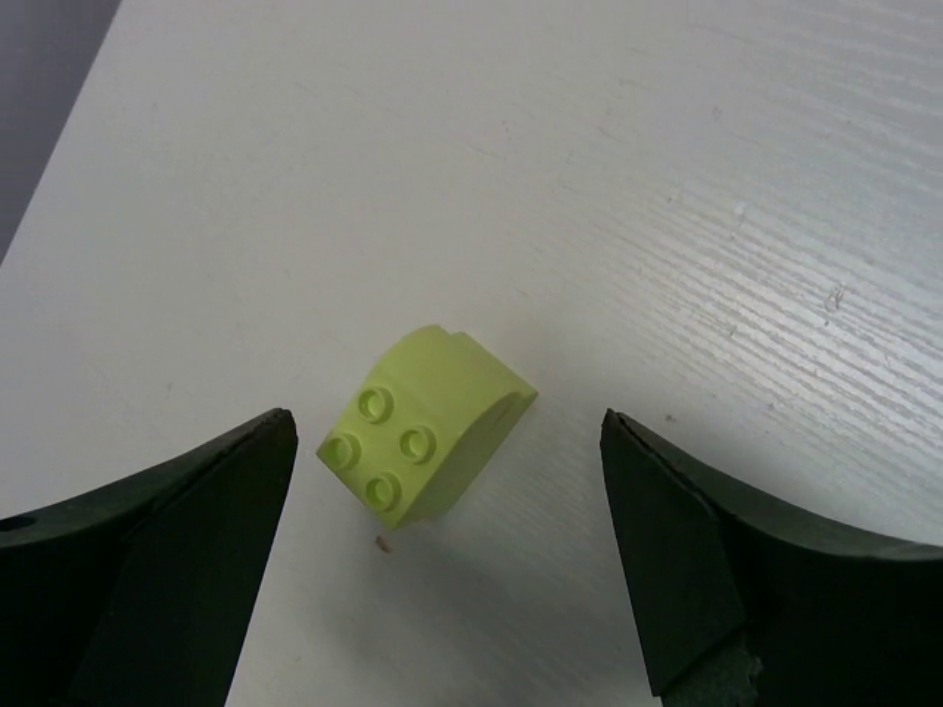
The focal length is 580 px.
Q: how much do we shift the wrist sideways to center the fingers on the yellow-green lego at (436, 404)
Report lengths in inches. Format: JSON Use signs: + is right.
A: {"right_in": -0.1}
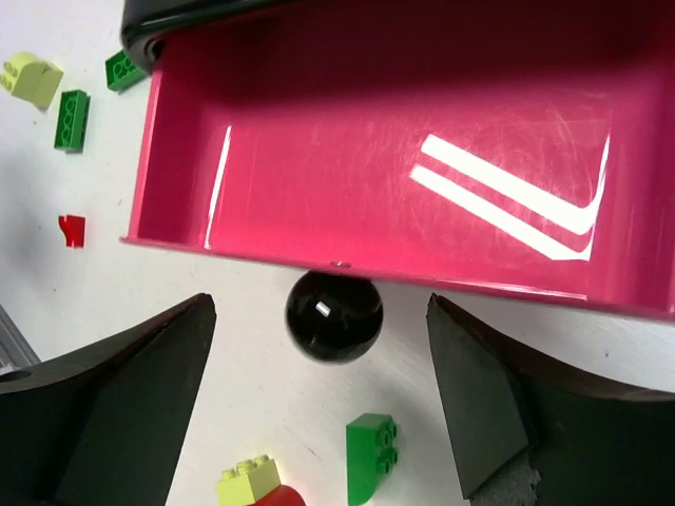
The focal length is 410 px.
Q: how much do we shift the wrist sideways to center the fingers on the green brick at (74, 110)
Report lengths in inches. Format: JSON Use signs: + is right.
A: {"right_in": -11.1}
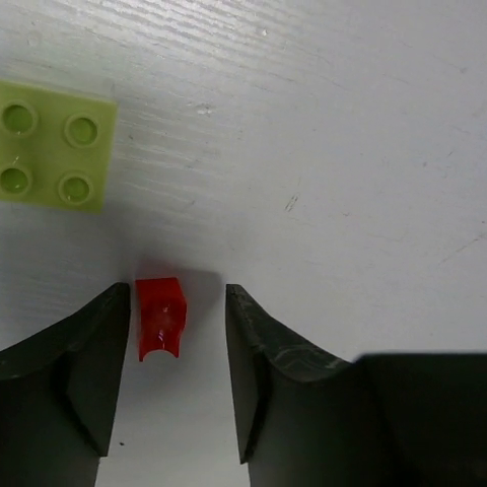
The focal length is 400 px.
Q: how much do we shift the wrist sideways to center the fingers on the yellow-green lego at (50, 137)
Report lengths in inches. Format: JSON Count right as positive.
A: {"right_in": -1.2}
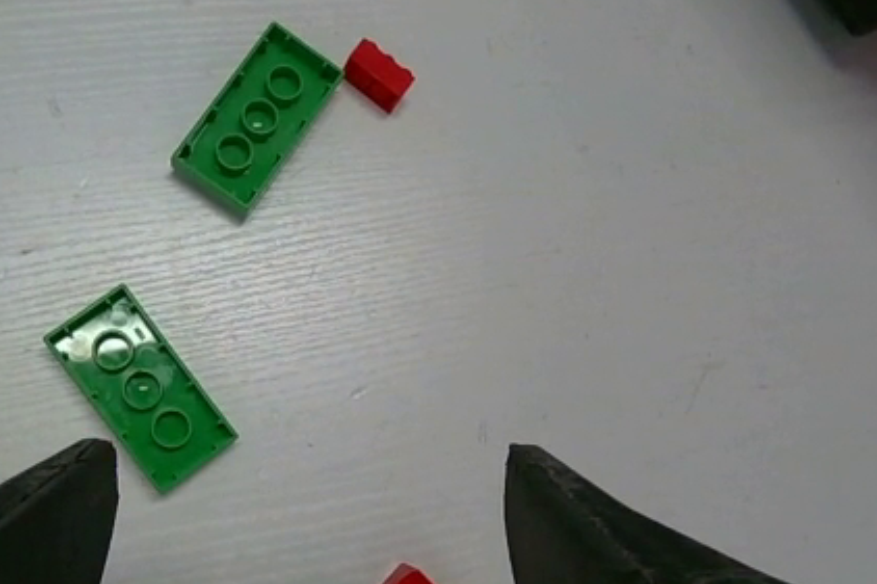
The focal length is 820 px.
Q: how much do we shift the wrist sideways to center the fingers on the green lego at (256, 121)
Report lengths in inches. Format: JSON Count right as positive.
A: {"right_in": -1.0}
